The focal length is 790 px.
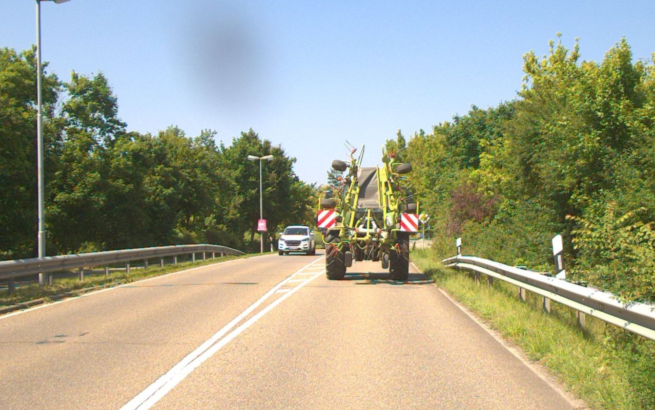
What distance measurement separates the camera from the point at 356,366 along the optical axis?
26.9 ft

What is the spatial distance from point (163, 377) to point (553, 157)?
11.1 meters

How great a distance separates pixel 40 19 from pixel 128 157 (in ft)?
74.1

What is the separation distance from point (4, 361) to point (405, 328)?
17.4 feet

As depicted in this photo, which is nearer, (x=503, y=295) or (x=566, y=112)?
(x=503, y=295)

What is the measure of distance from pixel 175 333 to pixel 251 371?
2.91 m

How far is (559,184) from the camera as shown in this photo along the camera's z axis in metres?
16.0

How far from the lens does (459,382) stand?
7.28 metres

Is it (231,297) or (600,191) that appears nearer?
(600,191)

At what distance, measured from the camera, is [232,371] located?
7.77 meters

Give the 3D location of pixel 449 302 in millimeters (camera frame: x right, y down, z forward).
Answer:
(2354, 1802, 15108)

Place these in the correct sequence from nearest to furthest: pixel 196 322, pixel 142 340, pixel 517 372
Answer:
pixel 517 372 < pixel 142 340 < pixel 196 322

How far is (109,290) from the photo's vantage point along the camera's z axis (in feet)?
59.1

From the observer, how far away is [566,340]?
8.64 metres

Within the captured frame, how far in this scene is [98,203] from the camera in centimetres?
3662

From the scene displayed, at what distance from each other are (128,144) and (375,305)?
29.7m

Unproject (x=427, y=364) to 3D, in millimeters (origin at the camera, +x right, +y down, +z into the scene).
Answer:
(1048, 1590, 8175)

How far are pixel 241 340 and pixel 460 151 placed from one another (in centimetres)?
3888

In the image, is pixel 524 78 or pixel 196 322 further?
pixel 524 78

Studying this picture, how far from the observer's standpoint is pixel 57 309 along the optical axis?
44.3 ft

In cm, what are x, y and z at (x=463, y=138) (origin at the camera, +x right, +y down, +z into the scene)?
(834, -386, 4794)

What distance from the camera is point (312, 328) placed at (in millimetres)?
11155

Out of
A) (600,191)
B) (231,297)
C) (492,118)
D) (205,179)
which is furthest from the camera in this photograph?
(205,179)
